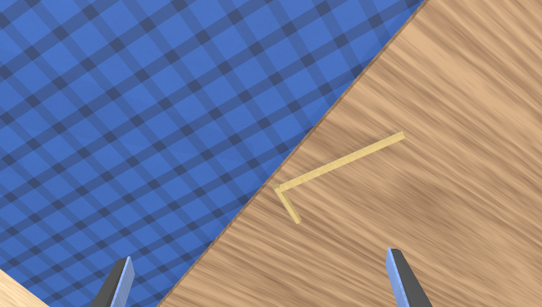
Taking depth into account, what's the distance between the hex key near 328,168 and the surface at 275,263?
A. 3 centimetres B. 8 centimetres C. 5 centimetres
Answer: C. 5 centimetres
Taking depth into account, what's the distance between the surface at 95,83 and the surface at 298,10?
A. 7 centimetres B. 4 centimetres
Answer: A. 7 centimetres
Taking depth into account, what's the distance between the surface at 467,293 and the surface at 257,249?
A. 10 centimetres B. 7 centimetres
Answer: A. 10 centimetres
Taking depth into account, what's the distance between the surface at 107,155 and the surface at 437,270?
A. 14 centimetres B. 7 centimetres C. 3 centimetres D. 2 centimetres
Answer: A. 14 centimetres
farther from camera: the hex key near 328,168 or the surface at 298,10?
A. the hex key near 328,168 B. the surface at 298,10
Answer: A. the hex key near 328,168
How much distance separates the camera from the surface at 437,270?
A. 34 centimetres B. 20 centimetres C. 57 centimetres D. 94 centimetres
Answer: B. 20 centimetres
